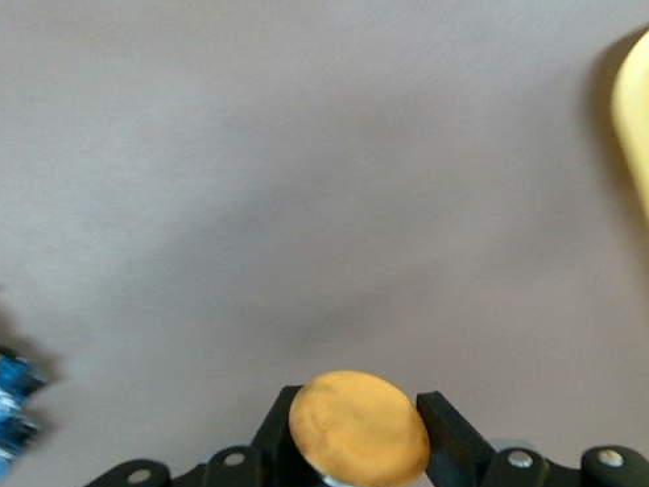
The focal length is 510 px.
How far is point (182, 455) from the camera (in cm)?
36.1
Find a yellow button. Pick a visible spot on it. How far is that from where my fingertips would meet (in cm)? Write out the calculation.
Where the fingertips would meet: pixel (365, 409), depth ≈ 16.4 cm
Yellow button: pixel (356, 426), depth ≈ 12.1 cm
Ahead = object depth − fingertip depth = 12.1 − 16.4 = -4.3 cm
Right of the fingertips ≈ 0.1 cm
Down from the fingertips ≈ -1.2 cm
Distance = √(ahead² + right² + down²) = √((-4.3)² + 0.1² + (-1.2)²) = 4.5 cm
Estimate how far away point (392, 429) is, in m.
0.123
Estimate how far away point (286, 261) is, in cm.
31.4
